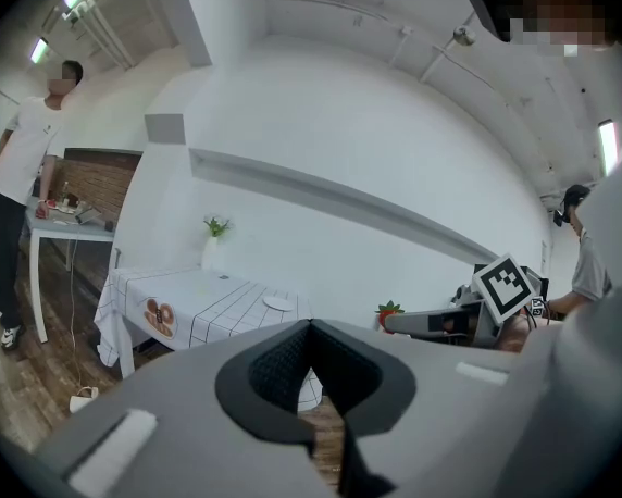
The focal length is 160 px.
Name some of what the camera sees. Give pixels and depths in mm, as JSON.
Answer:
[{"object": "strawberry", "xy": [387, 313], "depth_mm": 216}, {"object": "plate", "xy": [276, 303], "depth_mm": 741}]

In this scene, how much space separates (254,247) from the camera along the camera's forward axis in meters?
0.956

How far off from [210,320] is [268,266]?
56.3 cm

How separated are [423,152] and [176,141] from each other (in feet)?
5.308

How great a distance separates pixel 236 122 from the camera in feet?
2.532

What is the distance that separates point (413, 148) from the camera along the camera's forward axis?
90.9 cm

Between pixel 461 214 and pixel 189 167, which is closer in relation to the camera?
pixel 189 167

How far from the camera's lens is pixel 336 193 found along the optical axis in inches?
39.19

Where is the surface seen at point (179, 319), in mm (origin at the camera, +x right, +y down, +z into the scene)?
(-374, 203, 378)

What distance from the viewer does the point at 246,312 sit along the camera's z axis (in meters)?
0.564

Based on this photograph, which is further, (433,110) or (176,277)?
(433,110)

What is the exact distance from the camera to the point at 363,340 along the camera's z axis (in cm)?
7.7

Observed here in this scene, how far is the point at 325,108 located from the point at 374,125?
33.6 centimetres

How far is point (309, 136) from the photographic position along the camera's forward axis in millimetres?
826

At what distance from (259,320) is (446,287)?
4.903ft

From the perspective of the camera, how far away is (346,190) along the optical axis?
924 mm

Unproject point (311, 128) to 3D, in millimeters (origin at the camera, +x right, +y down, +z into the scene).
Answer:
(1, -703, 825)

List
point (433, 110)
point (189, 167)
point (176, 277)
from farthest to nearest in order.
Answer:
point (433, 110) > point (189, 167) > point (176, 277)
